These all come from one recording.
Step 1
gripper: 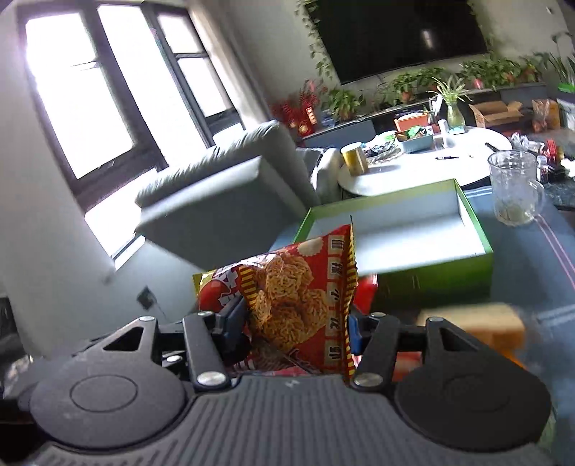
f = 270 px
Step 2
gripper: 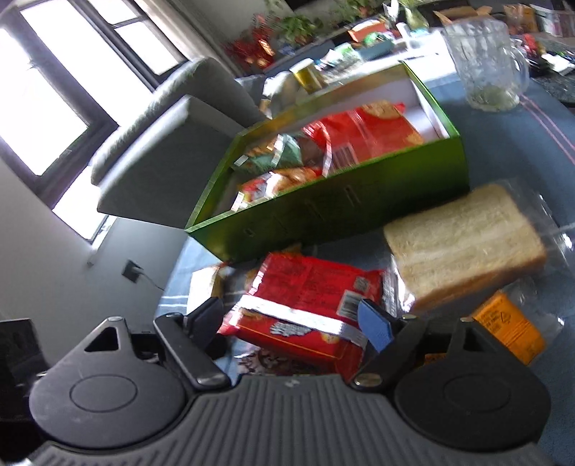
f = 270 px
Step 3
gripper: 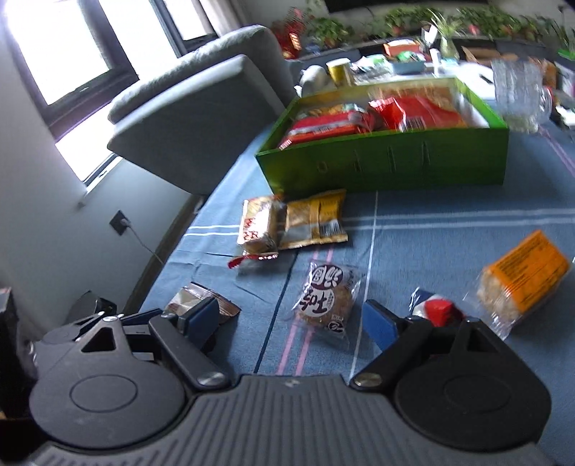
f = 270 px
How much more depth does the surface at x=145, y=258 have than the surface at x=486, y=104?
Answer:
Roughly 35.5 inches
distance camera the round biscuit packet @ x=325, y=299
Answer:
Roughly 7.0 inches
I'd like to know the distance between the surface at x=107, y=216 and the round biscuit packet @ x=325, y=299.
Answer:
Roughly 43.4 inches
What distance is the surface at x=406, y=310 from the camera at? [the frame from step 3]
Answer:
Roughly 6.8 inches
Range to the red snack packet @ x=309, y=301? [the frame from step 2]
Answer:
Roughly 6.0 inches
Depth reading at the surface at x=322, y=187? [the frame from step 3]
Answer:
Roughly 11.4 inches
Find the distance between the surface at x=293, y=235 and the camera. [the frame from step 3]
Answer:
Roughly 10.1 inches
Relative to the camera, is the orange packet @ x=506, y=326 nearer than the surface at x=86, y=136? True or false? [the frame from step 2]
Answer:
True
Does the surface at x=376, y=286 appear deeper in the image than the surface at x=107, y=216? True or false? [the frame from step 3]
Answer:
False
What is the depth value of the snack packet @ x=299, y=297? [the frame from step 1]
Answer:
Roughly 4.8 inches
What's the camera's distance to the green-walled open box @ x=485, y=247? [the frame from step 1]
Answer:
Roughly 8.9 inches
